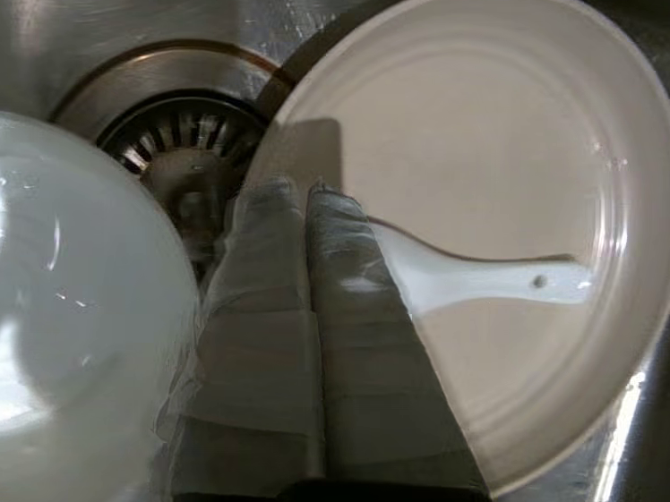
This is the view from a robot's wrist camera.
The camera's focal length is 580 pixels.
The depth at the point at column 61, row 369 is 19.9 cm.
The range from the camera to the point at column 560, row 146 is 26.7 cm.
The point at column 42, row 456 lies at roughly 19.0 cm from the camera.
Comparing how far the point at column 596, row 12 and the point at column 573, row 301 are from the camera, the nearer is the point at column 596, row 12.
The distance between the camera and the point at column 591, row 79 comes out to 25.7 cm.
